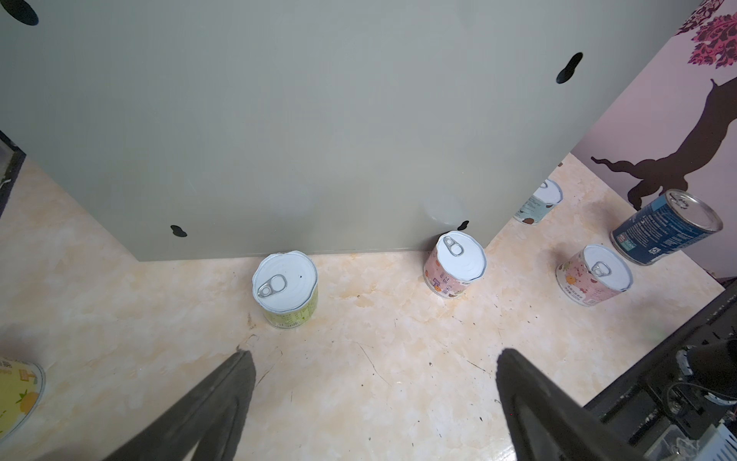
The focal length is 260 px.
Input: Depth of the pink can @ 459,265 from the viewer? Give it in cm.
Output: The depth is 35.7 cm.
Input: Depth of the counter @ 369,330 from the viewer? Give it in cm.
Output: The depth is 34.7 cm.
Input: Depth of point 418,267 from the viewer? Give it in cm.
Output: The depth is 41.5 cm.
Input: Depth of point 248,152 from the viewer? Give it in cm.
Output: The depth is 23.9 cm.
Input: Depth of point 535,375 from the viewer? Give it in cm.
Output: The depth is 7.7 cm.
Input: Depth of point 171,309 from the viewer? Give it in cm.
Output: The depth is 32.4 cm.
